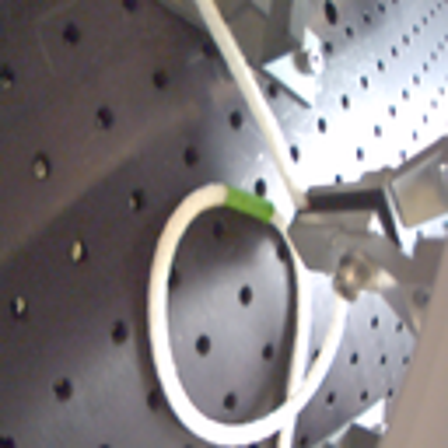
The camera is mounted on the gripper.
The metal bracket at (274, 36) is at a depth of 5.2 inches.
